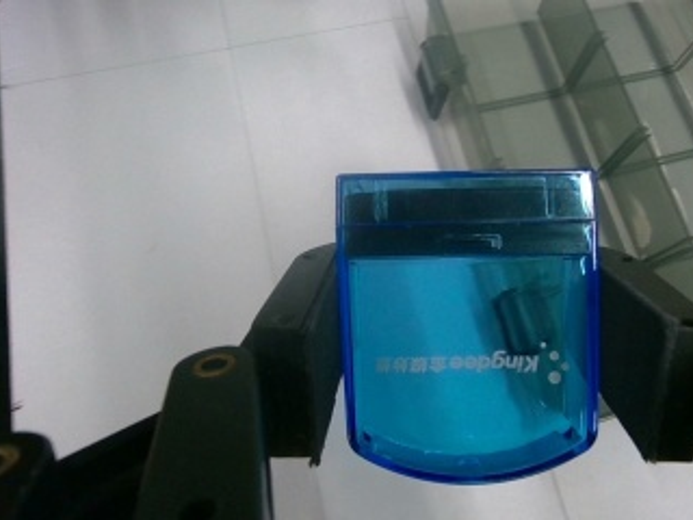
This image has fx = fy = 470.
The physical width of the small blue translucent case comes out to 4.4 centimeters.
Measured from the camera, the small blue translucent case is 8.2 centimeters away.
